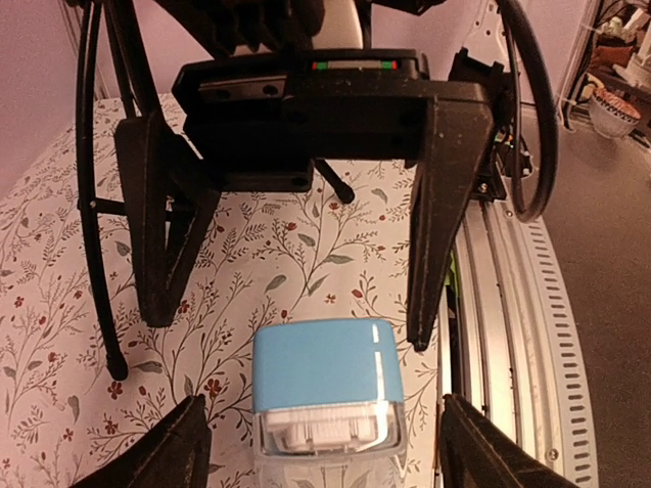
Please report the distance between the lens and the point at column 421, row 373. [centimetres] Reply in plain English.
The z-distance from the camera to the point at column 421, row 373 is 27 centimetres.

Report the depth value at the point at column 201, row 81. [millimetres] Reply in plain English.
From the lens, the point at column 201, row 81 is about 125 millimetres away.

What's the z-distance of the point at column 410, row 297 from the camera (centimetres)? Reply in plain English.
Seen from the camera, the point at column 410, row 297 lies at a depth of 11 centimetres.

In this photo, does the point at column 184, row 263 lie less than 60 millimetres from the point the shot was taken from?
no

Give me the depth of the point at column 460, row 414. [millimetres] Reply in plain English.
Relative to the camera, the point at column 460, row 414 sits at a depth of 79 millimetres.

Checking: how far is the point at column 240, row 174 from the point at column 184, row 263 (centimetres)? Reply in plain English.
Measured point to point, the point at column 240, row 174 and the point at column 184, row 263 are 5 centimetres apart.

